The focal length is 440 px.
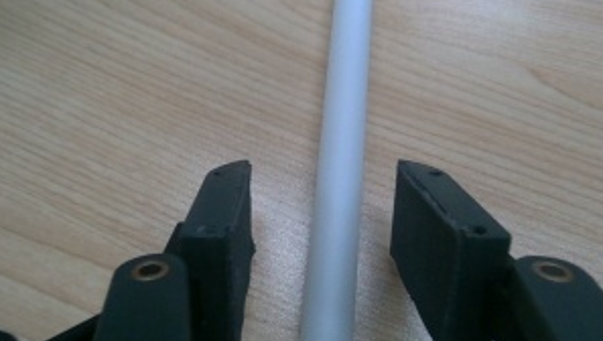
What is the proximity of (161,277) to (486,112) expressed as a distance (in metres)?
0.109

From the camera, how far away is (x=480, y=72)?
141 millimetres

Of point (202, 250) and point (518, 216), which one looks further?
point (518, 216)

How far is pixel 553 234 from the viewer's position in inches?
4.68

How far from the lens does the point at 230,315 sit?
72 mm

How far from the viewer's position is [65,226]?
4.57 inches

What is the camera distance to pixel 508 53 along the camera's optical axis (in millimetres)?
145

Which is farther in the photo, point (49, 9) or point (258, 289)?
point (49, 9)

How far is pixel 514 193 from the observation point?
0.124m

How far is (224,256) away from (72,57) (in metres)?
0.108

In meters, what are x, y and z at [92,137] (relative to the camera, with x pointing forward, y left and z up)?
(0.129, 0.062, 0.010)

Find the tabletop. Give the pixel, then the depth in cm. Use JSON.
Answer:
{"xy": [567, 82], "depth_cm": 14.0}

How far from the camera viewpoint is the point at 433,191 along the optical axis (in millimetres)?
83

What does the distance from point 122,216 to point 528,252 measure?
4.25 inches

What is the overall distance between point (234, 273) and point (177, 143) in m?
0.065

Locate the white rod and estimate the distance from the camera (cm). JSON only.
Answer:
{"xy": [342, 132], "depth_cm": 12.2}

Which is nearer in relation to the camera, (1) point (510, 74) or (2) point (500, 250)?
(2) point (500, 250)

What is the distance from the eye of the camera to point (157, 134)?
129 mm

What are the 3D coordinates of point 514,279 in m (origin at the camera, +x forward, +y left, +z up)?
(0.069, -0.033, -0.017)
